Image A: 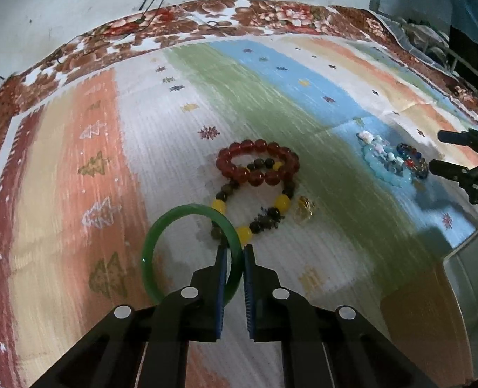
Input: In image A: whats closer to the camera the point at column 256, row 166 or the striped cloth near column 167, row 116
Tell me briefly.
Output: It's the point at column 256, row 166.
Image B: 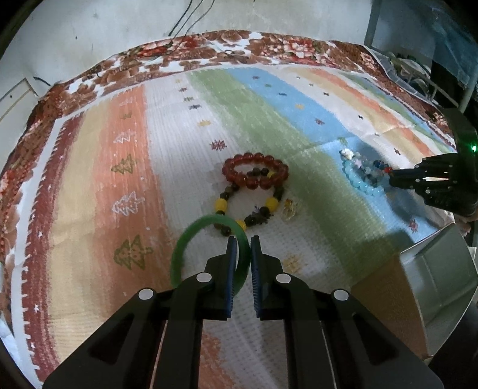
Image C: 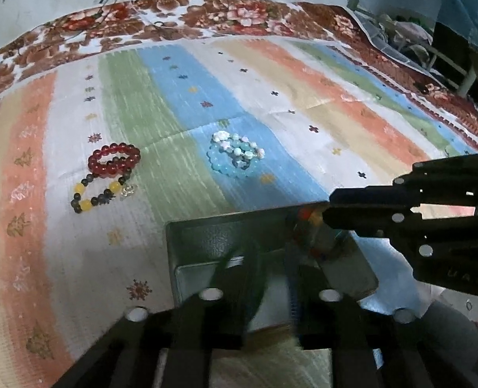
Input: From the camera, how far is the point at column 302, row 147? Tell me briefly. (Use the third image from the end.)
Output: That's 21.8 cm.
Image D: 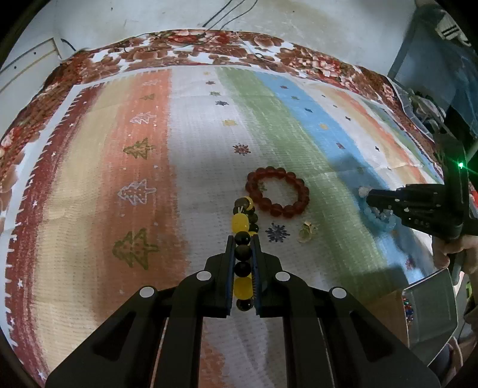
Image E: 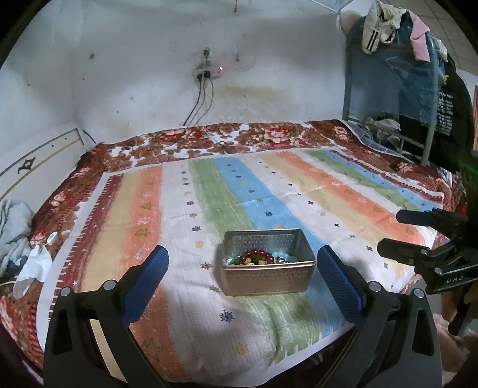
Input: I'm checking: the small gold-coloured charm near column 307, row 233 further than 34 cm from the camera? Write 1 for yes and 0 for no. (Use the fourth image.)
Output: 0
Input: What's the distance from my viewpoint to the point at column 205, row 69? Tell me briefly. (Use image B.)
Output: The point at column 205, row 69 sits about 45.9 cm away.
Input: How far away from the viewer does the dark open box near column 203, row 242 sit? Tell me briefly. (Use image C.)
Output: About 19.4 cm.
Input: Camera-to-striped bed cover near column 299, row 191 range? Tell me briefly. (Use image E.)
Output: It's roughly 58.5 cm from the lens.
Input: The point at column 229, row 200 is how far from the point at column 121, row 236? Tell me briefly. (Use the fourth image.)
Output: About 11.2 cm, straight-line.
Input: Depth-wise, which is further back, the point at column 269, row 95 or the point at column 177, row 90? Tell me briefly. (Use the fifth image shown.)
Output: The point at column 269, row 95.
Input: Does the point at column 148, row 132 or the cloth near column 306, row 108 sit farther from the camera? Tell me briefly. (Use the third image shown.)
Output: The more distant is the cloth near column 306, row 108.
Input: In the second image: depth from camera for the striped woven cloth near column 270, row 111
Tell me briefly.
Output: 31.0 cm from the camera.
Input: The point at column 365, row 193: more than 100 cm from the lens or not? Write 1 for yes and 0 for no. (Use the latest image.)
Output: 0
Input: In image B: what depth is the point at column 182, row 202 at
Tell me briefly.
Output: It's about 19.2 cm away.
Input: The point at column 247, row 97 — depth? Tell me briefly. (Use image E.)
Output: It's roughly 114.5 cm from the lens.
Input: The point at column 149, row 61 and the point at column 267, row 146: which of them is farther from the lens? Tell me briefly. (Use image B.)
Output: The point at column 149, row 61 lies farther out.
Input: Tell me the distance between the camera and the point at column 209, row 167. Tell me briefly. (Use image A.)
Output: It's 19.9 cm away.
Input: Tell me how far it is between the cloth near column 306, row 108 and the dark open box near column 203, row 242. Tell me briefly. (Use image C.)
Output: Looks like 35.1 cm.
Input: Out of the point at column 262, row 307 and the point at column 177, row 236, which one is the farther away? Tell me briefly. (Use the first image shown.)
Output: Farther: the point at column 177, row 236
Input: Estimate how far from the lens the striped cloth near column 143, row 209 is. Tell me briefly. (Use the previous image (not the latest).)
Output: Its depth is about 16.0 cm.
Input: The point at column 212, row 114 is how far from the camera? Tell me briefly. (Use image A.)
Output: I'd estimate 24.6 cm.
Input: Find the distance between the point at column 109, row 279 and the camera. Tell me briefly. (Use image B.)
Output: Looks like 13.1 cm.
